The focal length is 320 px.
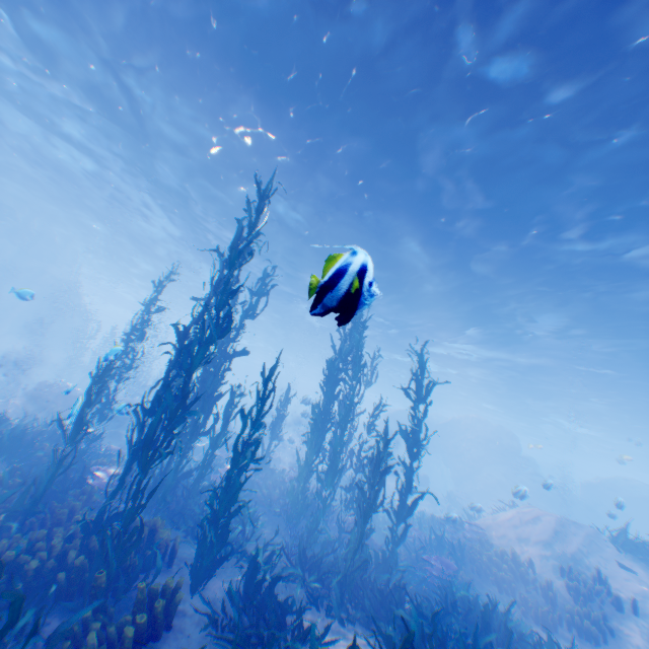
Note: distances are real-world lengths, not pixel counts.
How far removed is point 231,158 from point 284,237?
523 centimetres

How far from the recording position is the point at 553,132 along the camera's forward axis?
8539mm

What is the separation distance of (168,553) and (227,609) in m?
1.83

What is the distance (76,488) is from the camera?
342 inches

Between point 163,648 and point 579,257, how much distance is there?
1605cm

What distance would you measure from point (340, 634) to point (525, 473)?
106 feet

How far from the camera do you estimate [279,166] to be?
1283cm

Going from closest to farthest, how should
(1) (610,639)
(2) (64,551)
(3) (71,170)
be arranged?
(2) (64,551), (1) (610,639), (3) (71,170)

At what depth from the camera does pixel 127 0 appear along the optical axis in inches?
344

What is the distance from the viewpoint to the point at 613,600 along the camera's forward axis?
9805 millimetres

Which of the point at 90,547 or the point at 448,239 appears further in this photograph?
the point at 448,239

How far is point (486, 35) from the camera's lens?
712 centimetres

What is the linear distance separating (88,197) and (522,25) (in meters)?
23.6

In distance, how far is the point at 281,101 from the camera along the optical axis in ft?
33.3

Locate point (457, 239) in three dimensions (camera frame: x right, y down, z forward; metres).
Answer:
(5.59, -3.55, 13.61)

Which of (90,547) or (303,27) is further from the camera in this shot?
(303,27)

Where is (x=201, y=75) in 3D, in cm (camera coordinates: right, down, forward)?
(-385, -779, 1015)

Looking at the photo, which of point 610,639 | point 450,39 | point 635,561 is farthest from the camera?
point 635,561

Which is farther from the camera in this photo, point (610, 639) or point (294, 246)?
point (294, 246)

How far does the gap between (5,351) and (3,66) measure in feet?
71.7

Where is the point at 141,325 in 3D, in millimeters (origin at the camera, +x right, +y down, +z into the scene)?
(-6249, 17, 11078)

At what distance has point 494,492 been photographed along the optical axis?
29.0 meters

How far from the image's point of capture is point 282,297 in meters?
26.9
